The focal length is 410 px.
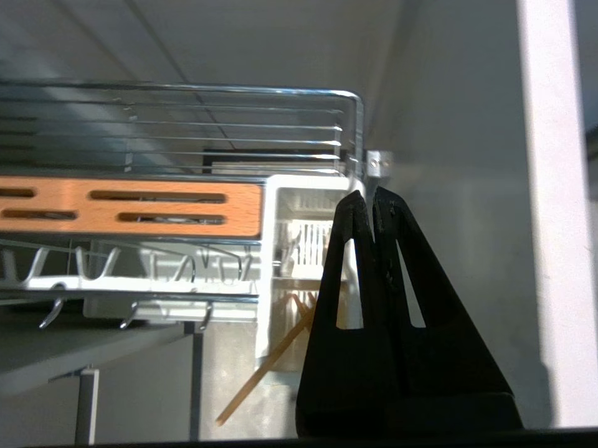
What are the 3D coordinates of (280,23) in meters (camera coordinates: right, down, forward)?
(-0.020, -0.204, 0.417)

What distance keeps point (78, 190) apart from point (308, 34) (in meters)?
0.272

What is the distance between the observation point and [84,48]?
1.426ft

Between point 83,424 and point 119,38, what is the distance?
1.349 ft

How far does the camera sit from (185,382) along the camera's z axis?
77.0 centimetres

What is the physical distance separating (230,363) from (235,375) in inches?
1.08

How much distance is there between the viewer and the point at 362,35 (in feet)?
1.412

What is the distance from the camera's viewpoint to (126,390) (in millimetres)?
551

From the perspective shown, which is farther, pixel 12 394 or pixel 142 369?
pixel 142 369

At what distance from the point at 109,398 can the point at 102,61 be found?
15.59 inches

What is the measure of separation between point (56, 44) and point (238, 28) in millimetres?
176

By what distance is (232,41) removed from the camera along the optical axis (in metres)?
0.449

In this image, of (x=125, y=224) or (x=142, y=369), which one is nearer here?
(x=125, y=224)

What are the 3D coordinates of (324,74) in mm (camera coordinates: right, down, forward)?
(31, -187, 508)

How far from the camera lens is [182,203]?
335mm

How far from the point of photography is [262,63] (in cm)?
48.8

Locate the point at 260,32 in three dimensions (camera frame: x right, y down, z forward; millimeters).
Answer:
(-41, -200, 430)

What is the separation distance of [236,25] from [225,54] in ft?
0.176

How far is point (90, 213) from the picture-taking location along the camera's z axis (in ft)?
1.117

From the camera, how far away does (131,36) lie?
0.435m
